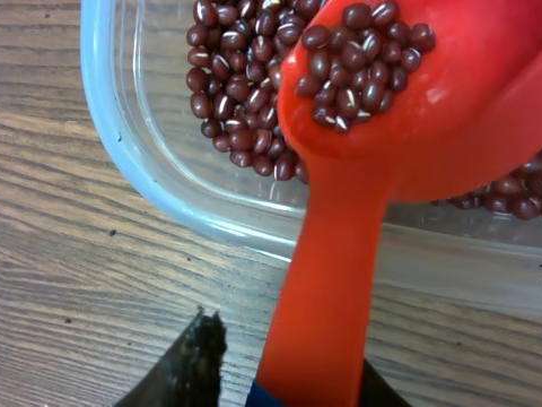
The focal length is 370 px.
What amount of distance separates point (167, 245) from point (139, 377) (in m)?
0.07

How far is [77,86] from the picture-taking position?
0.535ft

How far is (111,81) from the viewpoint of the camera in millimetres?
79

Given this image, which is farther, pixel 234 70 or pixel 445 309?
pixel 445 309

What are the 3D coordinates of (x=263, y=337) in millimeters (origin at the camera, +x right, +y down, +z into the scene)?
(-3, 56, 155)

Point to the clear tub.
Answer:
(139, 170)

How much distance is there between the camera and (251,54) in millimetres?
104

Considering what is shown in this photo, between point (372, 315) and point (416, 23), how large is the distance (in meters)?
0.10

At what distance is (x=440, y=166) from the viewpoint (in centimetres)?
9.0

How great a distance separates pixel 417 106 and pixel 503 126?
20mm

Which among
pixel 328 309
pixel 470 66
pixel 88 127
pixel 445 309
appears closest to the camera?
pixel 328 309

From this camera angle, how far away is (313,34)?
0.09m

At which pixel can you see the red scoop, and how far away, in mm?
(321, 282), 64 mm

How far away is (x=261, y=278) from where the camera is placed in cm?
15.2

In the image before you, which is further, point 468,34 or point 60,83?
point 60,83

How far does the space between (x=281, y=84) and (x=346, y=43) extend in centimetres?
2.0

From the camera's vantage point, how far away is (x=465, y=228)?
0.376 feet

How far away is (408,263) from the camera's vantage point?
72 mm

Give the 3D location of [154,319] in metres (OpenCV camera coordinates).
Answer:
(-0.053, 0.052, 0.165)
